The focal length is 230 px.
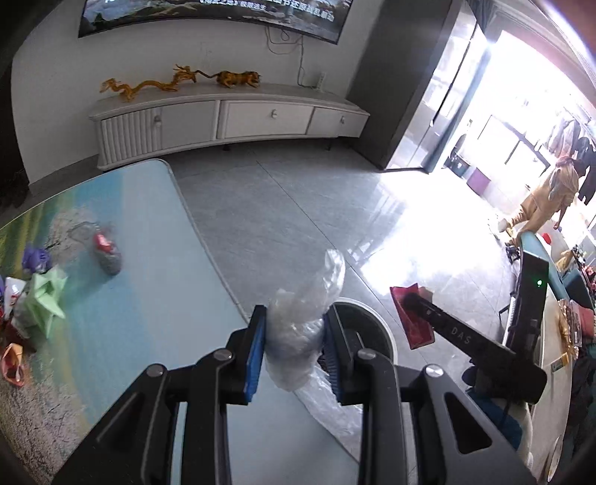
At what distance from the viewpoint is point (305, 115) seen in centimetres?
123.9

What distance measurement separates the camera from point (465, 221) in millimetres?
1728

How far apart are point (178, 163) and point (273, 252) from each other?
2.519 feet

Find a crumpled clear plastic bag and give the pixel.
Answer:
[301,317]

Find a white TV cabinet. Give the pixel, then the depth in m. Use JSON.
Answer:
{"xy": [231, 119], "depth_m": 1.008}

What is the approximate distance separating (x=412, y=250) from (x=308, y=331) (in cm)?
121.4

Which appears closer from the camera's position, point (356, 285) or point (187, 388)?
point (187, 388)

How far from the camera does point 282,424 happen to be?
0.510 feet

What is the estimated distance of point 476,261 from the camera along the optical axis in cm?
133.5

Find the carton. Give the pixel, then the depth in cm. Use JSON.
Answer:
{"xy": [409, 313], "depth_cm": 21.1}

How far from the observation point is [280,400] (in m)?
0.170

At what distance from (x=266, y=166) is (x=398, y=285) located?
0.953m

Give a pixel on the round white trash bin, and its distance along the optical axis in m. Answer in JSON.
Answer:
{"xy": [372, 325], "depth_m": 0.487}

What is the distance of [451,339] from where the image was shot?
133 mm

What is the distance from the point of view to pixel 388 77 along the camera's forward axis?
125.2 cm

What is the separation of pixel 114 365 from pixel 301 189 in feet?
3.772

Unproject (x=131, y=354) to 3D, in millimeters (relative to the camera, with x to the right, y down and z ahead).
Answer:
(-149, 94, 153)

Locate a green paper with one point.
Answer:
(44, 295)

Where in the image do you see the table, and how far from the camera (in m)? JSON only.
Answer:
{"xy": [156, 284], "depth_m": 0.204}

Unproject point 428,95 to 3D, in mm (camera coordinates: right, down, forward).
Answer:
(959, -1119, 1147)

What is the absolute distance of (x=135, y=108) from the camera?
64.6 centimetres

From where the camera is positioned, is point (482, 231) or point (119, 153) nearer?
point (119, 153)

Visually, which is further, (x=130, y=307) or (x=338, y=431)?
(x=130, y=307)
